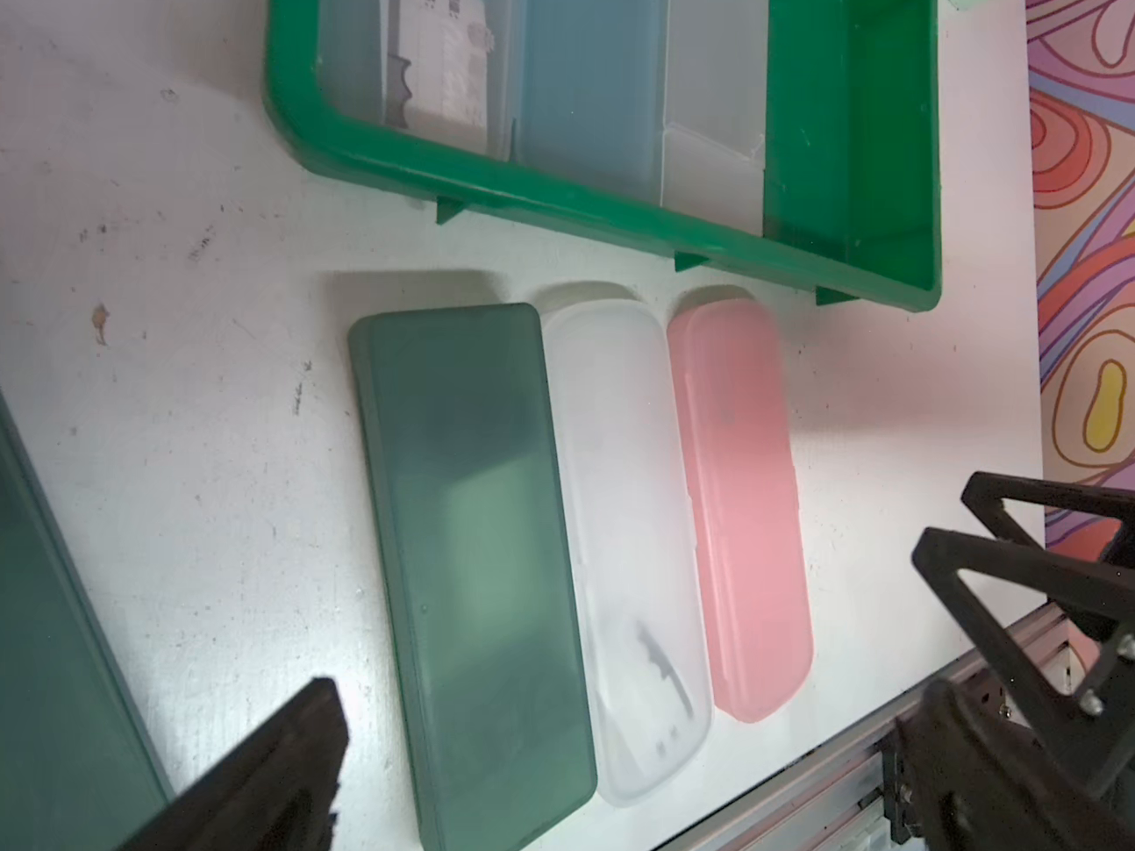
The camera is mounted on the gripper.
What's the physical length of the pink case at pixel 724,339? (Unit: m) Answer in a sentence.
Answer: Physically, the pink case at pixel 724,339 is about 0.215m in length.
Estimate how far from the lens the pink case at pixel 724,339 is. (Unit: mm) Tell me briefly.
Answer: The pink case at pixel 724,339 sits 317mm from the camera.
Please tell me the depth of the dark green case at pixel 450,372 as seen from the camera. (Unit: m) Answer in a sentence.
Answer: The camera is separated from the dark green case at pixel 450,372 by 0.214m.
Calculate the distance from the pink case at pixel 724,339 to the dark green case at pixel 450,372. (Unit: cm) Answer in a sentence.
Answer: distance from the pink case at pixel 724,339 to the dark green case at pixel 450,372 is roughly 15.7cm
